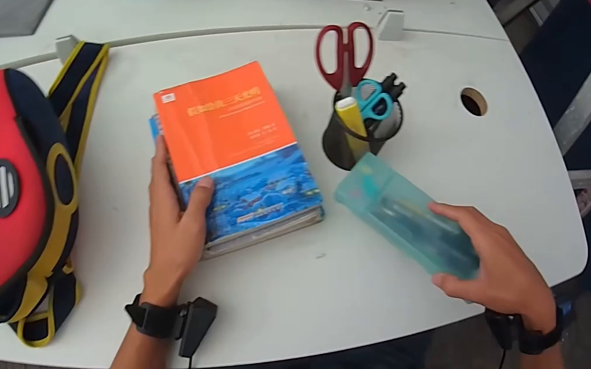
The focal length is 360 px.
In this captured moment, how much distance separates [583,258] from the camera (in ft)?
1.592

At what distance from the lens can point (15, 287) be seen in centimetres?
28.5

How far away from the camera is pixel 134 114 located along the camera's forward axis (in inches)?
18.85

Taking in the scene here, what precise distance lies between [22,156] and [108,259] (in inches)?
7.19

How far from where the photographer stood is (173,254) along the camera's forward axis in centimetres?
34.8

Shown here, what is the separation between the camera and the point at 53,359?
0.365m

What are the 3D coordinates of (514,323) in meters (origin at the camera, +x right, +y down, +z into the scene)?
(0.250, 0.156, 0.333)

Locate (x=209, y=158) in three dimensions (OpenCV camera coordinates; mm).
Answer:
(-98, -30, 407)

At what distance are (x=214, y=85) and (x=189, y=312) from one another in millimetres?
277

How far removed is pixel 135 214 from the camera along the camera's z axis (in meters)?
0.447

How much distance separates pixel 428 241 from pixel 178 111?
33.4cm

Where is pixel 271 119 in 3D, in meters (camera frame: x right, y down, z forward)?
(-0.029, -0.079, 0.434)

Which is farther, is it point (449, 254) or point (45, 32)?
point (45, 32)

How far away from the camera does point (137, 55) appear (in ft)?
1.714

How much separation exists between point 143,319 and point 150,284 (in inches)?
1.52

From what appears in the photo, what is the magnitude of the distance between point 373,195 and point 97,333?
15.46 inches

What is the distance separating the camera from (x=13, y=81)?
13.08 inches

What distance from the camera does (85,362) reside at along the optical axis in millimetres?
386

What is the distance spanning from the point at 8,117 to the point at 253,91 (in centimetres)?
30.1
